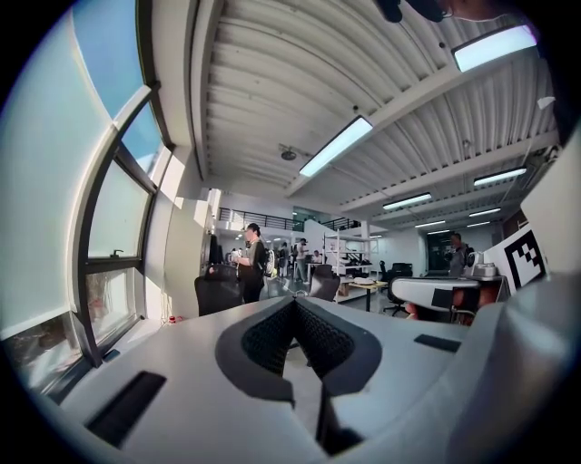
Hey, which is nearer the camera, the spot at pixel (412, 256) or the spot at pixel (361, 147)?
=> The spot at pixel (361, 147)
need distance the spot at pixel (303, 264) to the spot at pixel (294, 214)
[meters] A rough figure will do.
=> Approximately 1.8m
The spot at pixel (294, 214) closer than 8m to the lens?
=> Yes
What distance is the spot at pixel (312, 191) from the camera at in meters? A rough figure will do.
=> Approximately 3.2m
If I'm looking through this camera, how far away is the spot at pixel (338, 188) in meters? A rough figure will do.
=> Approximately 3.0m
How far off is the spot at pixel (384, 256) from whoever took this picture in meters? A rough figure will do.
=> Approximately 4.7m
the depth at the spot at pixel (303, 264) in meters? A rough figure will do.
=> Approximately 4.3m
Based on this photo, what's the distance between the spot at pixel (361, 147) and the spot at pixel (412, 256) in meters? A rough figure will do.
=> Approximately 4.6m
